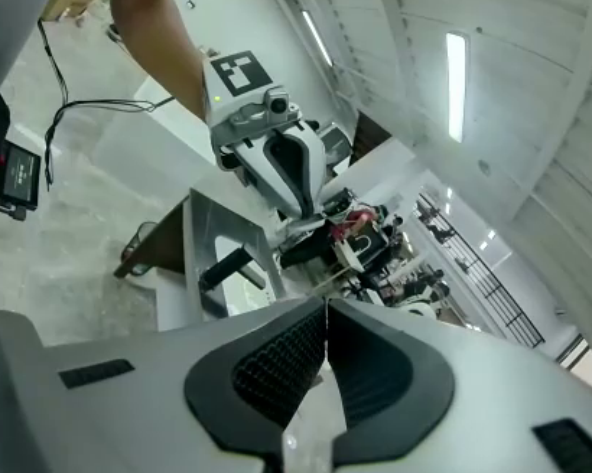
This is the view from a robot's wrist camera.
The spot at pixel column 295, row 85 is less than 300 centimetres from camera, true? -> Nope.
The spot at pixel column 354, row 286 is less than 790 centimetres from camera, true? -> Yep.
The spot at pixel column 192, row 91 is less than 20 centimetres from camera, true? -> Nope.
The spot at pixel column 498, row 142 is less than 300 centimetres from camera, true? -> Yep.
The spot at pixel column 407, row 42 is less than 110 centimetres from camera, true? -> Nope.
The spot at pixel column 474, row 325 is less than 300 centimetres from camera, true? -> Nope.
